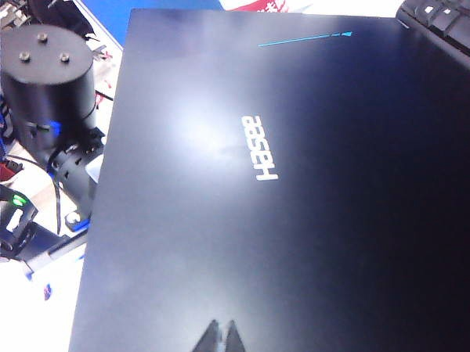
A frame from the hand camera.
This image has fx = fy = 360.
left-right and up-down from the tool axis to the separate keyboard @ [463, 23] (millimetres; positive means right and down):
[170, -44]
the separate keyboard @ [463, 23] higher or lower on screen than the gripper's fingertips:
higher
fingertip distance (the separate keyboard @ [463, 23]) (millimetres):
308
